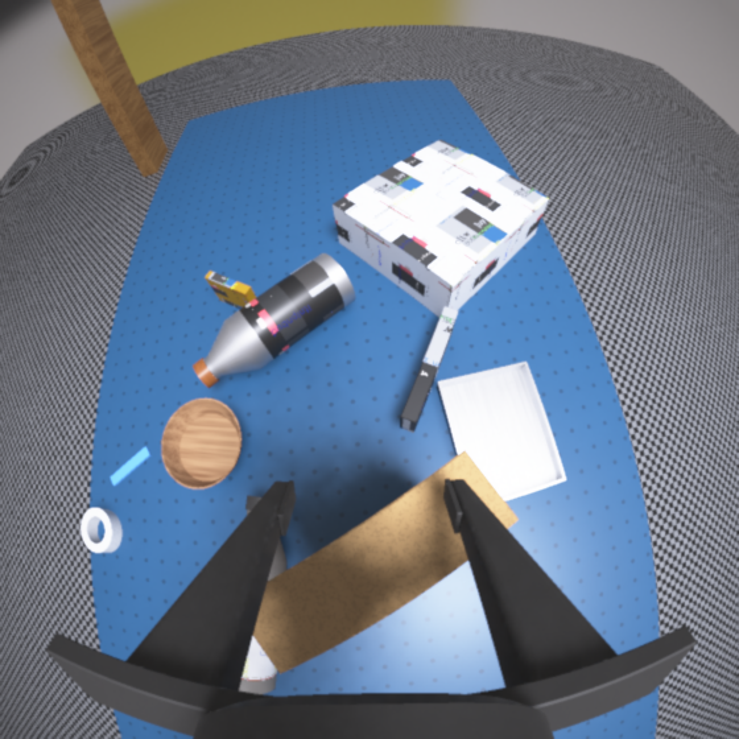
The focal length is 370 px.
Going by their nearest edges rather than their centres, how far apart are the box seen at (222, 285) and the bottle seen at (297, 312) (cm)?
0.8
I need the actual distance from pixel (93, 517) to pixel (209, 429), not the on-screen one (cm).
18.4
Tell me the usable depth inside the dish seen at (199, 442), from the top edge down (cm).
2.1
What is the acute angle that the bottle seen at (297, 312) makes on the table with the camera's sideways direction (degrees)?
39
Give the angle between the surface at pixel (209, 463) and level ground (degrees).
0
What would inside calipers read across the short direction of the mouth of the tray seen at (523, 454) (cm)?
9.2
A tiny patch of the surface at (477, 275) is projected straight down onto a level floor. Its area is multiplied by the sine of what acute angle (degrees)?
0
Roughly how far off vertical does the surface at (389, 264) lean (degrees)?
0
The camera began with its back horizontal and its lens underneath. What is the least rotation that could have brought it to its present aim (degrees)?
24
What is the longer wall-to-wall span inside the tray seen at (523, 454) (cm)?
12.1
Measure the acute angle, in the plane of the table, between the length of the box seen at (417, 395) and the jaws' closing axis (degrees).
66
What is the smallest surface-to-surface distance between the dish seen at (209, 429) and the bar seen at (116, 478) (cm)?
4.0
